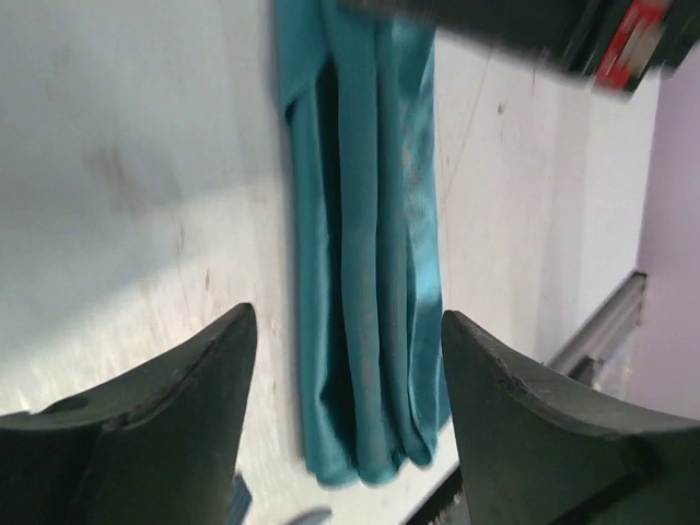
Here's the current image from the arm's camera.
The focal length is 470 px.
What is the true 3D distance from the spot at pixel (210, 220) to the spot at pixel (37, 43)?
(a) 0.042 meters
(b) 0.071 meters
(b)
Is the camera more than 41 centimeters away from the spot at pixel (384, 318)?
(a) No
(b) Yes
(a)
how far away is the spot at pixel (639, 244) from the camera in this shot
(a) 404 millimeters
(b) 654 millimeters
(b)
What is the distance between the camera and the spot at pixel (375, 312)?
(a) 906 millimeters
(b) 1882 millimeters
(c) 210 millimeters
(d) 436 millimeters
(c)
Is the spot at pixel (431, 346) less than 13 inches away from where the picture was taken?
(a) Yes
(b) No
(a)
